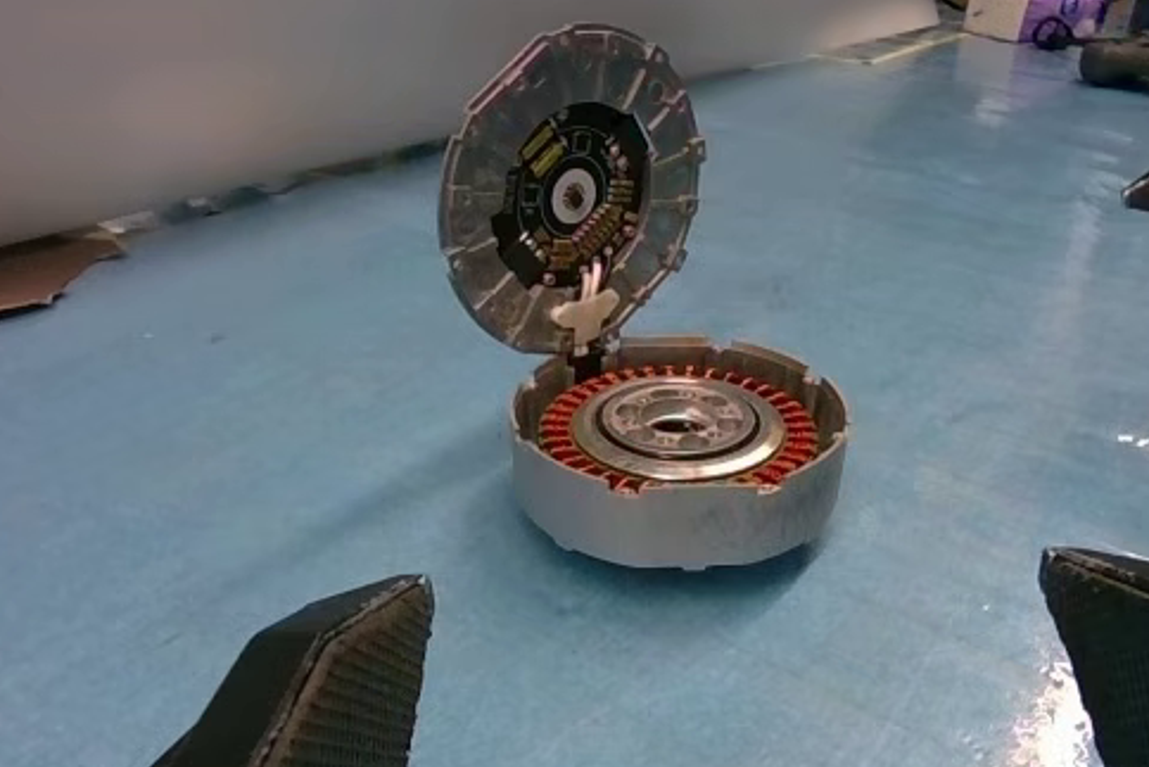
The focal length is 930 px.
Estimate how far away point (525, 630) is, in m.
0.231
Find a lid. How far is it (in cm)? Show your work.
Pixel: (570, 169)
Opposite edges: (461, 298), (679, 79)
Apparent size = √((679 − 461)² + (298 − 79)²) = 309 px
True size ≈ 8.9 cm
Depth = focal length × true size / apparent size = 930 × 8.9 / 309 = 26.8 cm
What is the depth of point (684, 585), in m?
0.247
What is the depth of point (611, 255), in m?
0.278
